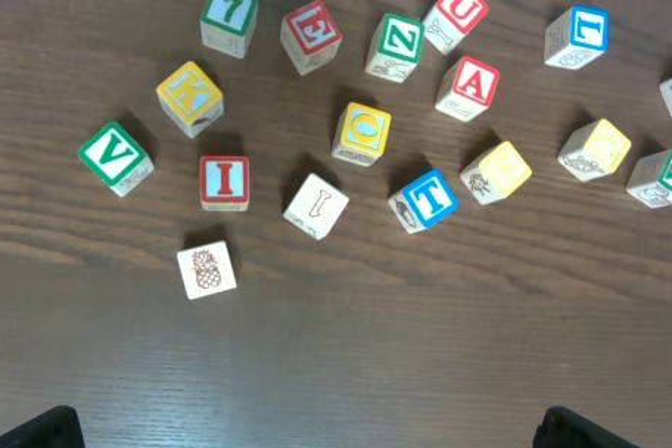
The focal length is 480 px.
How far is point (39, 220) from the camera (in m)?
0.308
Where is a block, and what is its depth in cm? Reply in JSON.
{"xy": [189, 93], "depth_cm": 29.7}
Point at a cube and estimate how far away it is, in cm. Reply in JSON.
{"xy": [497, 171], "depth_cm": 32.8}
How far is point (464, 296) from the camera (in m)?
0.351
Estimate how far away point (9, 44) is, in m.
0.311
